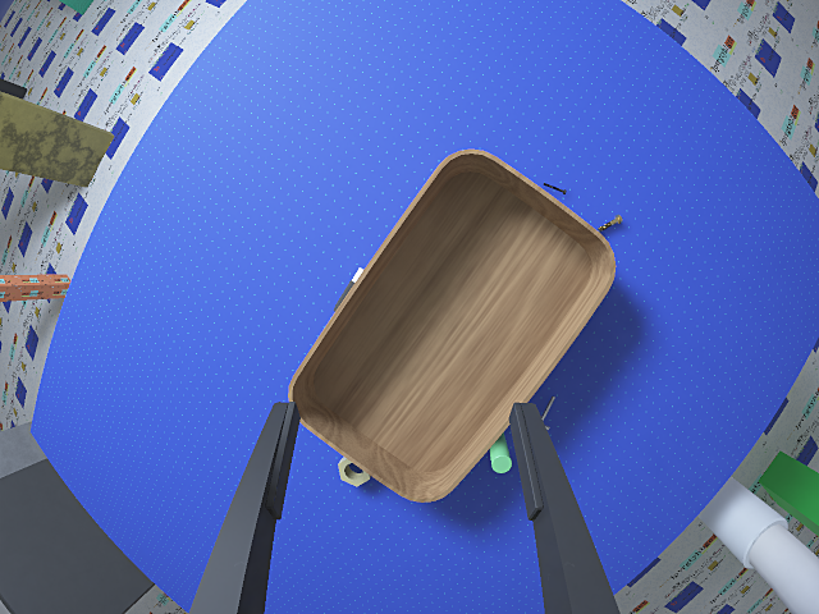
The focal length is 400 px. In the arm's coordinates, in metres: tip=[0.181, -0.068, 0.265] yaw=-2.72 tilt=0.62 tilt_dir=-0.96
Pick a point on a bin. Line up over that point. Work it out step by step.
Bin: at (452, 325)
Going straight down, the gripper lands at: (441, 325)
Offset right in the picture ~ 0.011 m
Offset up in the picture ~ 0.000 m
Picture right, in the arm's axes = (cos(yaw), sin(yaw)) = (cos(-2.72), sin(-2.72)) = (-0.912, -0.409)
Picture up, in the arm's axes = (-sin(yaw), cos(yaw)) = (0.409, -0.912)
Move = offset right * picture right + offset up * picture up = 0.011 * (-0.912, -0.409) + 0.000 * (0.409, -0.912) = (-0.010, -0.004) m
New position = tip + move = (0.181, -0.068) + (-0.010, -0.004) = (0.171, -0.072) m
Length of the move = sqrt((-0.010)**2 + (-0.004)**2) = 0.011 m
Already lined up (within 0.02 m)? 0.011 < 0.02, so yes
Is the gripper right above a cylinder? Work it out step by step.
Cylinder: at (500, 456)
Going straight down, the gripper lands at: (441, 325)
Offset right in the picture ~ 0.055 m
Offset up in the picture ~ -0.102 m
Picture right, in the arm's axes = (cos(yaw), sin(yaw)) = (cos(-2.72), sin(-2.72)) = (-0.912, -0.409)
Picture up, in the arm's axes = (-sin(yaw), cos(yaw)) = (0.409, -0.912)
Move = offset right * picture right + offset up * picture up = 0.055 * (-0.912, -0.409) + (-0.102) * (0.409, -0.912) = (-0.092, 0.071) m
New position = tip + move = (0.181, -0.068) + (-0.092, 0.071) = (0.089, 0.003) m
Length of the move = sqrt((-0.092)**2 + 0.071**2) = 0.116 m
Lined up (within 0.02 m)? 0.116 >= 0.02, so no
